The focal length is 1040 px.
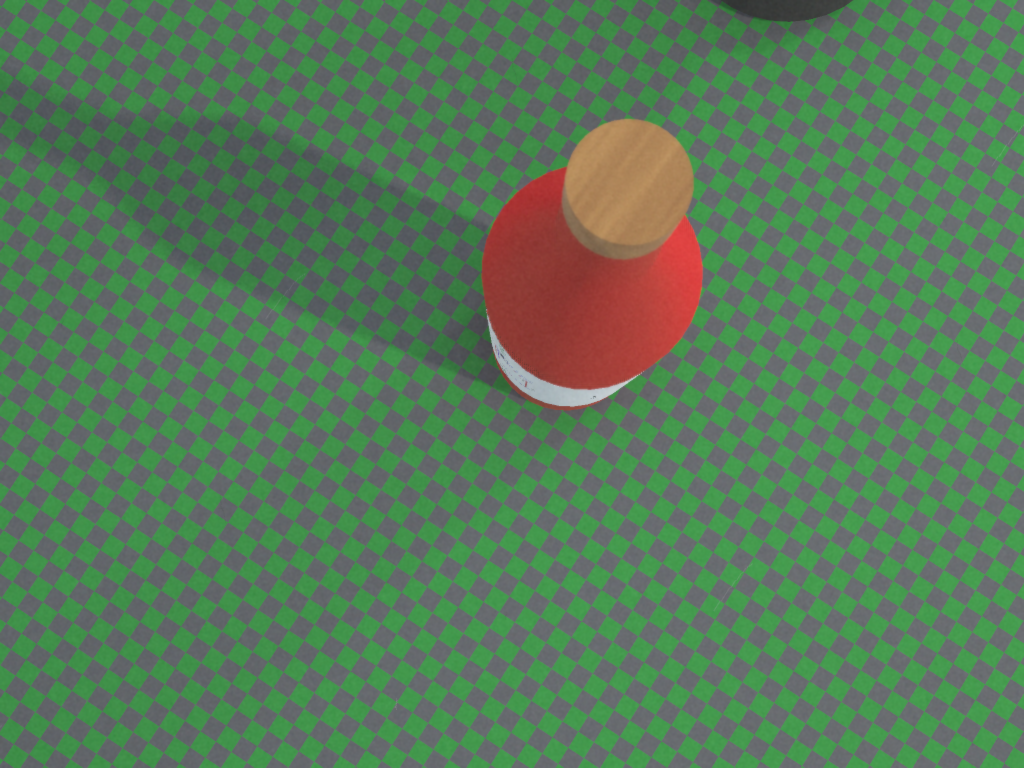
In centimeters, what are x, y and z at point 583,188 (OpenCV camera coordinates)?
(1.7, -4.6, 24.4)

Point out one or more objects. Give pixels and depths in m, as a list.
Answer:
- bottle (594, 268): 0.278 m

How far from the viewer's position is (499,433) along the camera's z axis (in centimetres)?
54.0

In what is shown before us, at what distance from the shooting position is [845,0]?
0.543m

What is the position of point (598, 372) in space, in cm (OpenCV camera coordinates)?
(2.9, -0.4, 34.9)

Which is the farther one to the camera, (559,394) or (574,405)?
(574,405)

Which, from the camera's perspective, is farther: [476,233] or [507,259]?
[476,233]

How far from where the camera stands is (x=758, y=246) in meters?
0.548

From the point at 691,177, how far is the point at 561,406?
0.271 m

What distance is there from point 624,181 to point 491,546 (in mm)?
322

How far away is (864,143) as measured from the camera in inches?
21.72

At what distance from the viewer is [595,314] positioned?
0.317m

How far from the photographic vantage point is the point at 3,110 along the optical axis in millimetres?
553

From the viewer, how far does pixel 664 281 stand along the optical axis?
1.049 feet

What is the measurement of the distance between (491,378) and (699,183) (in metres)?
0.150

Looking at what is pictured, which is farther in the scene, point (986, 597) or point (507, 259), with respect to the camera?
point (986, 597)

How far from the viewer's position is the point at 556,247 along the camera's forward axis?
0.972 ft

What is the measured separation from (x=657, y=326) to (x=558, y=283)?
43 millimetres
